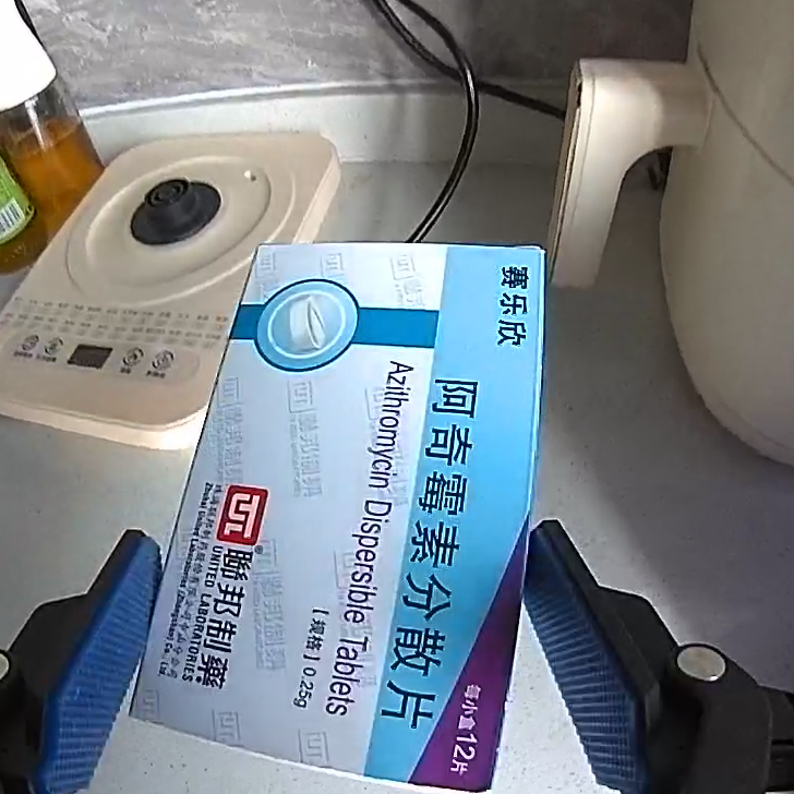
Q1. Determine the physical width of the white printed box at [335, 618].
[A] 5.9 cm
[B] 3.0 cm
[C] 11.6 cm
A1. A

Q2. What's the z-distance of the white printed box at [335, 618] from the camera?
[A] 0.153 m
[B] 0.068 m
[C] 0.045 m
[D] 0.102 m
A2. D

